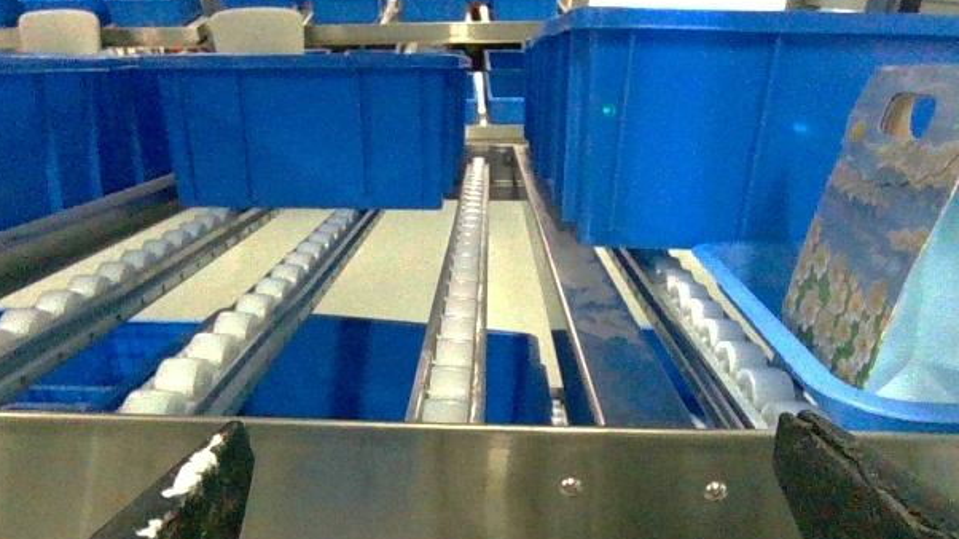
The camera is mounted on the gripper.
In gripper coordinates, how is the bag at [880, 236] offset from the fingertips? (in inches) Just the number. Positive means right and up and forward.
(7.3, -2.2, 7.5)
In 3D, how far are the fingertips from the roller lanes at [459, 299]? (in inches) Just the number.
14.2
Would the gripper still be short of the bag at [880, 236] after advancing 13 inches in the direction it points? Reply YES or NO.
NO
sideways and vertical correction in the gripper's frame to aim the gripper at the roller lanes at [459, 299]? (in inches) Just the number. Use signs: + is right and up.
(-0.4, -6.6)
